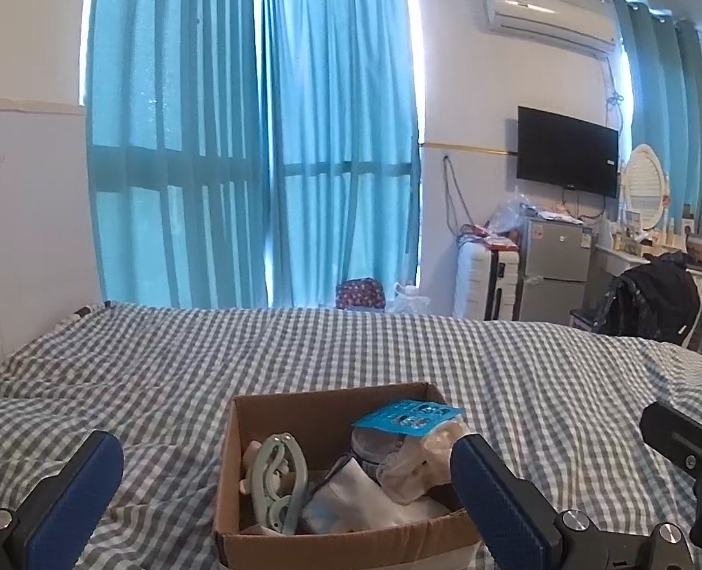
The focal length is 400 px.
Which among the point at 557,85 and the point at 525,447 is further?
the point at 557,85

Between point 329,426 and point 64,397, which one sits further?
point 64,397

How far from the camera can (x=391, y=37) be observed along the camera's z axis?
2.104 m

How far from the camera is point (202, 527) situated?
0.306m

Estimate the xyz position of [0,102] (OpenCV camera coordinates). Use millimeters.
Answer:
(-603, -360, 450)

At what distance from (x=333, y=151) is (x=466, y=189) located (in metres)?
0.822

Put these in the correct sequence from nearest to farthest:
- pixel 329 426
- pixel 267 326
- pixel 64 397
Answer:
pixel 329 426, pixel 64 397, pixel 267 326

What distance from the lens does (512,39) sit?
6.474 ft

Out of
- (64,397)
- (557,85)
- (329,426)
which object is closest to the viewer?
(329,426)

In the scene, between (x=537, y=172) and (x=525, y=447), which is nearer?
(x=525, y=447)

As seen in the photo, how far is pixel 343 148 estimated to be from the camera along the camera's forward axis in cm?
233.8

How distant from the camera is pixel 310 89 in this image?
7.303 feet

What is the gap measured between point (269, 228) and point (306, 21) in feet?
4.515

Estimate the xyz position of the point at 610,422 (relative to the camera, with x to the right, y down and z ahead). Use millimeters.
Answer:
(386, 182, 463)

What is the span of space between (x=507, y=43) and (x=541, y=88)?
33.7cm

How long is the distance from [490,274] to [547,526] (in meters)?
1.961

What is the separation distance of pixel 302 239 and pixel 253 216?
40.5 centimetres

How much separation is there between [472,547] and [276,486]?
0.656ft

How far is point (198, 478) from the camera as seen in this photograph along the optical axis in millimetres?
369

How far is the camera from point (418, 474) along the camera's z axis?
311 mm

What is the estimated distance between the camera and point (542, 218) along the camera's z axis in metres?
1.877

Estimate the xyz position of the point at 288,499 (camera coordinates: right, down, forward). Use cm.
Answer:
(-5.4, 20.2, 33.2)

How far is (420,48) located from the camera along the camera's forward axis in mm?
2068
